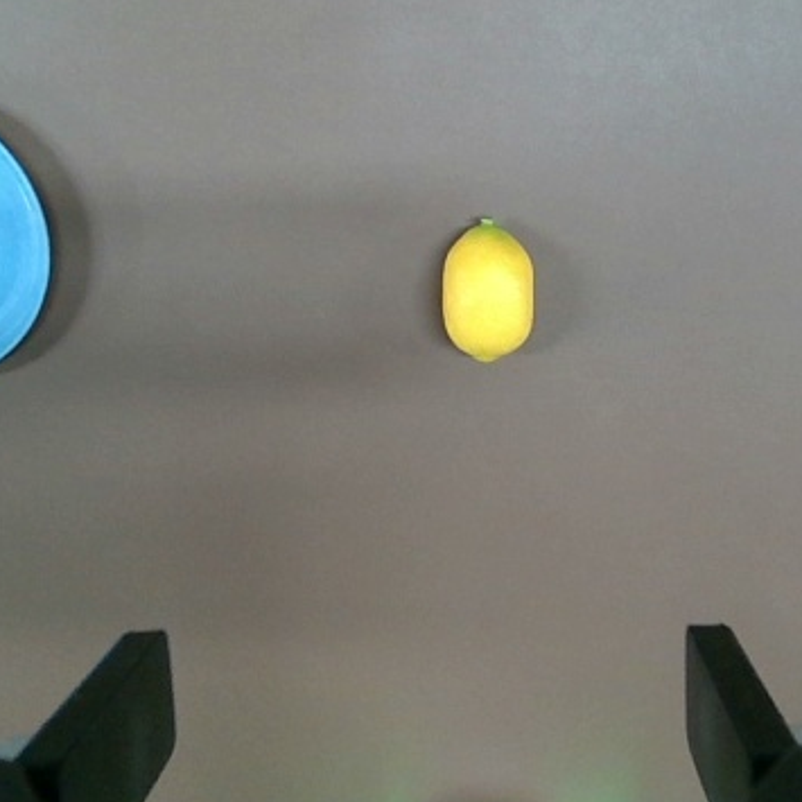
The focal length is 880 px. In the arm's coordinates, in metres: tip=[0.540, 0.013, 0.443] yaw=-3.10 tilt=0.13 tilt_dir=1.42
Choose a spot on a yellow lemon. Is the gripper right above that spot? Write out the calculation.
Yellow lemon: pixel (486, 267)
Spot straight below the gripper: (481, 262)
Gap right in the picture ≈ 0.003 m
Gap up in the picture ≈ -0.002 m
Picture right, in the arm's axes = (cos(yaw), sin(yaw)) = (cos(-3.10), sin(-3.10)) = (-0.999, -0.042)
Picture up, in the arm's axes = (-sin(yaw), cos(yaw)) = (0.042, -0.999)
Move = gap right × picture right + gap up × picture up = 0.003 × (-0.999, -0.042) + (-0.002) × (0.042, -0.999) = (-0.003, 0.002) m
Target = tip + move = (0.540, 0.013) + (-0.003, 0.002) = (0.537, 0.015) m
Distance to move = √((-0.003)² + 0.002²) = 0.004 m
Lined up (within 0.02 m)? 0.004 < 0.02, so yes
